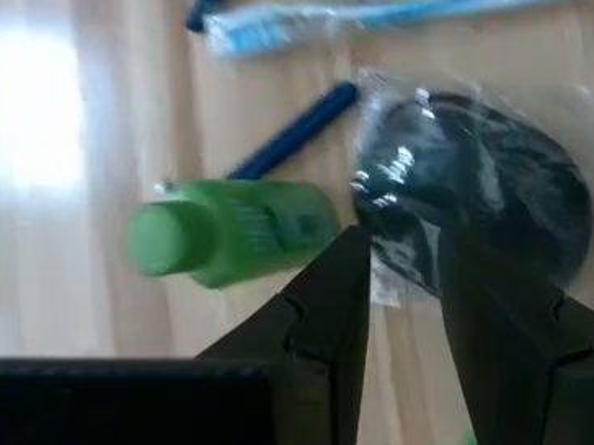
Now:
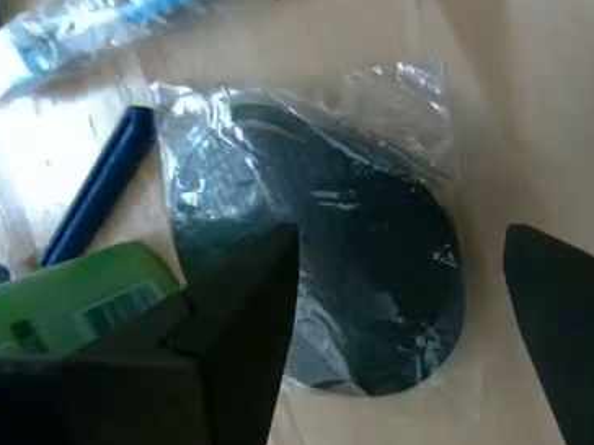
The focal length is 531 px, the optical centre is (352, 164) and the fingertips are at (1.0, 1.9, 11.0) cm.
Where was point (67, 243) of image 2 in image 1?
[259, 168]
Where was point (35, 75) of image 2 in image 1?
[269, 44]
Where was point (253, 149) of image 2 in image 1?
[446, 125]
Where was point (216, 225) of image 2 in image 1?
[404, 175]
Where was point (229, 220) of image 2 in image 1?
[417, 172]
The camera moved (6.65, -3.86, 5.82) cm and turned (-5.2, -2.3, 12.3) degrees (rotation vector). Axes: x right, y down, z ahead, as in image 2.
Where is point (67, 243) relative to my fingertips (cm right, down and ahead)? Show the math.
Match in image 1: (259, 168)
Lens distortion: small
Without the rotation = (259, 168) rotated by (5.2, 2.3, -12.3) degrees = (278, 138)
Shift in x = 278 - 67 = 211 px
Pixels from centre = 278 - 352 = -74 px
Depth = (focal length × move right - pixels from centre × move ahead) / shift = (531 × 6.65 - (-74) × 5.82) / 211 = (3531.15 - (-430.68)) / 211 = 3961.83 / 211 = 18.8 cm
Right of the camera = (x - centre x) × depth / focal length = (67 - 352) × 18.8 / 531 = -10.1 cm
Down from the camera = (y - centre y) × depth / focal length = (243 - 164) × 18.8 / 531 = 2.8 cm
Offset = (right, down, depth) - fingertips = (-10.1, 2.8, 18.8) - (1.0, 1.9, 11.0) = (-11.1, 0.9, 7.8) cm
Is that point where the fingertips would close? no
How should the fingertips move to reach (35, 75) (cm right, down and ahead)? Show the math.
Match in image 1: (269, 44)
Lens distortion: small
Without the rotation = (269, 44) rotated by (5.2, 2.3, -12.3) degrees = (260, 12)
Shift in x = 260 - 35 = 225 px
Pixels from centre = 260 - 352 = -92 px
Depth = (focal length × move right - pixels from centre × move ahead) / shift = (531 × 6.65 - (-92) × 5.82) / 225 = (3531.15 - (-535.44)) / 225 = 4066.59 / 225 = 18.1 cm
Right of the camera ≈ -11.0 cm
Down from the camera ≈ -3.1 cm
Offset = (right, down, depth) - fingertips = (-11.0, -3.1, 18.1) - (1.0, 1.9, 11.0) = (-12.0, -5.0, 7.1) cm
Is that point where the fingertips would close? no
